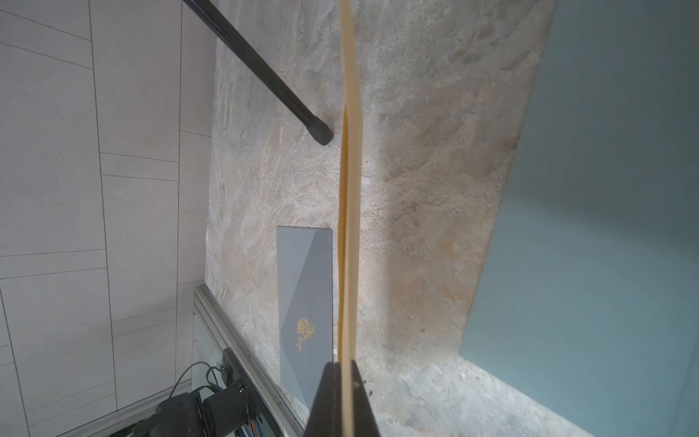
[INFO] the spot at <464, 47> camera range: 17cm
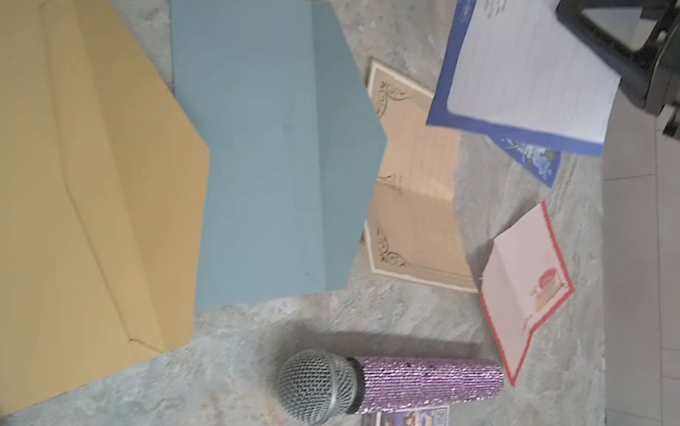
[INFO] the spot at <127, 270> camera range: 32cm
